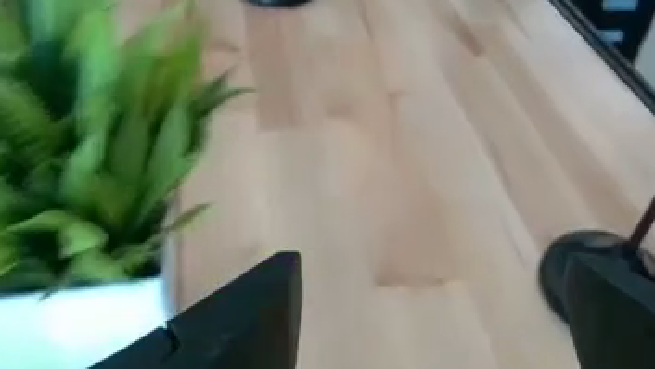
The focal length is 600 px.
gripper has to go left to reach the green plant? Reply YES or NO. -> YES.
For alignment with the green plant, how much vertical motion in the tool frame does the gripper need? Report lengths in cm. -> Up by 0.9 centimeters.
